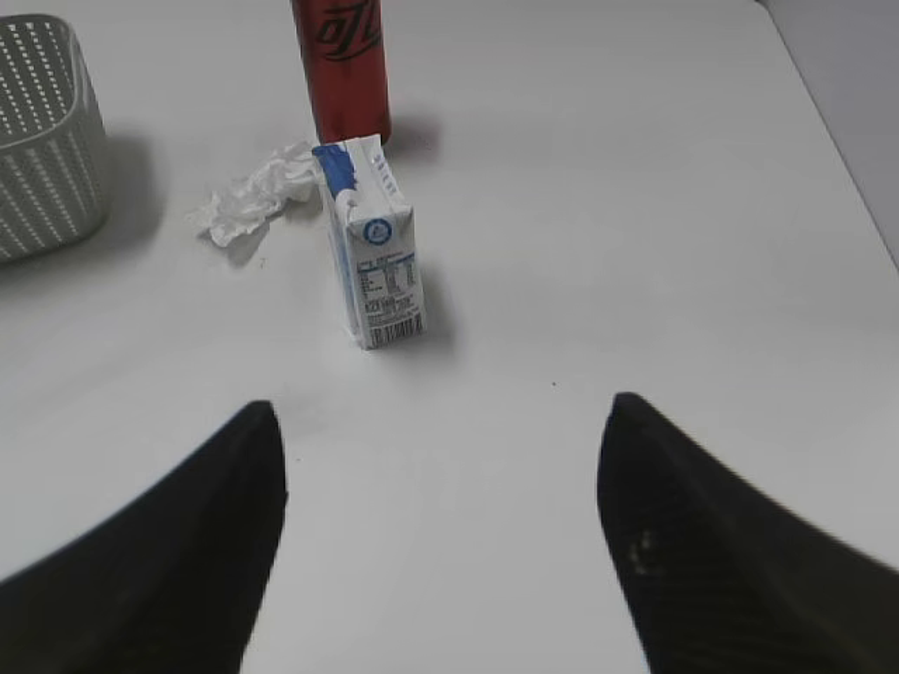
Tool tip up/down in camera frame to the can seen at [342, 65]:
Up
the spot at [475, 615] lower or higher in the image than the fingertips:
Lower
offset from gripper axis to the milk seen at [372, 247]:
3.1 cm to the left, then 3.7 cm down
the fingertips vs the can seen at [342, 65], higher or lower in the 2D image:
Lower
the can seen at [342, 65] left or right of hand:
Left
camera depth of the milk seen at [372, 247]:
33.4 cm
